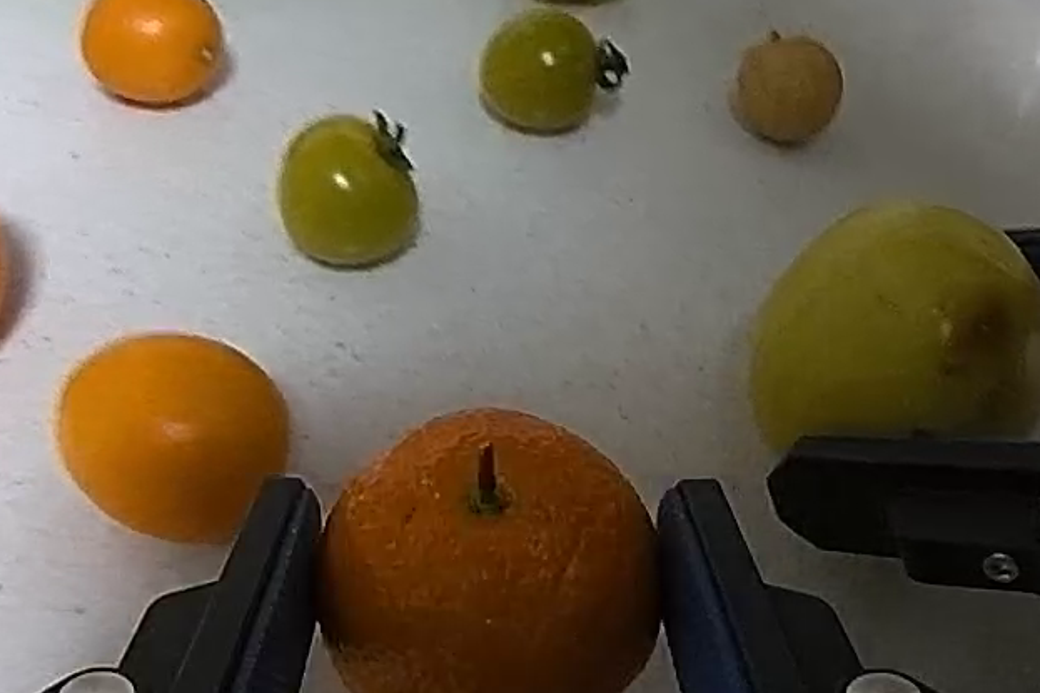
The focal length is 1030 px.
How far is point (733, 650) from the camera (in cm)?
8.6
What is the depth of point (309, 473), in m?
0.169
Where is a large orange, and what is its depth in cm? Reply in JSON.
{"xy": [484, 598], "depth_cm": 9.9}
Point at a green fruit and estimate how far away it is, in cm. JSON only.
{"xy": [912, 319], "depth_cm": 13.0}
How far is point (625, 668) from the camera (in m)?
0.105
